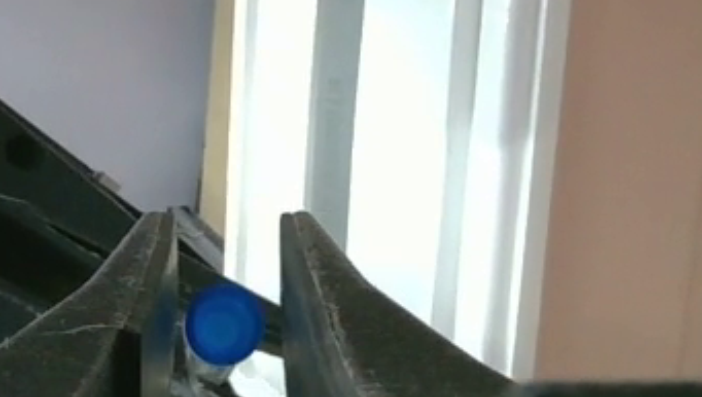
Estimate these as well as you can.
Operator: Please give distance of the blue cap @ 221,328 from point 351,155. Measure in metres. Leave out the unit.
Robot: 0.225
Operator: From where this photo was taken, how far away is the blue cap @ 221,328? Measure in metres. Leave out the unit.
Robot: 0.143
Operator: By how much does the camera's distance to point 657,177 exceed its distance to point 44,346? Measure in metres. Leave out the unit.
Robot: 0.267
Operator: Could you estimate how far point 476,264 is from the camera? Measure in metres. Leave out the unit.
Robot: 0.303
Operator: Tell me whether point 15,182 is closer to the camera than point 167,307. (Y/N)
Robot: N
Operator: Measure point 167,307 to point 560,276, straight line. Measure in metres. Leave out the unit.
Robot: 0.241
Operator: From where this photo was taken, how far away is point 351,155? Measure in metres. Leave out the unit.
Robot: 0.364
